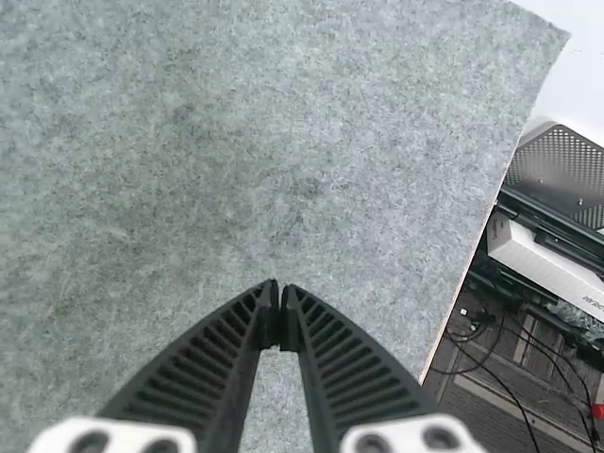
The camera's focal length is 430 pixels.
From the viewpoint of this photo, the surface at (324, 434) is 8.3 cm away.
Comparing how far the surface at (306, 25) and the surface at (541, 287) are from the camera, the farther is the surface at (541, 287).
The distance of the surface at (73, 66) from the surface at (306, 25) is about 12.9 cm.
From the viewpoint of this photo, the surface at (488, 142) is 26.4 cm away.
